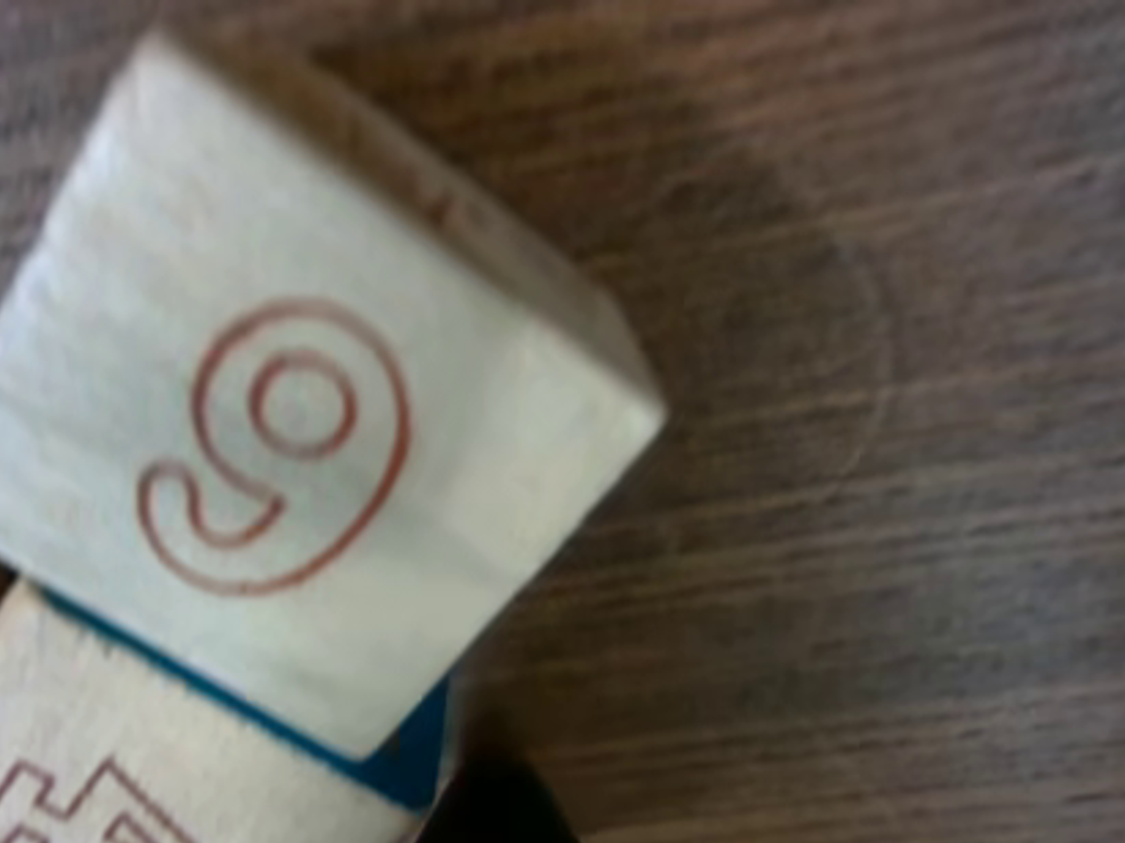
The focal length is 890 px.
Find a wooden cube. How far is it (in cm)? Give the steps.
Pixel: (305, 406)
Edges: (37, 246), (556, 545)
Size in the image = sqrt((556 - 37)^2 + (545 - 246)^2) = 599 px
Real size: about 3.1 cm
Depth = focal length * real size / size in the image = 890 * 3.1 / 599 = 4.6 cm
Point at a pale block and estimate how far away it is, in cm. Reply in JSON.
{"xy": [110, 836], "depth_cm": 6.0}
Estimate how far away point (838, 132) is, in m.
0.067
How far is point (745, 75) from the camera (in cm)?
6.5
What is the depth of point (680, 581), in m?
0.083
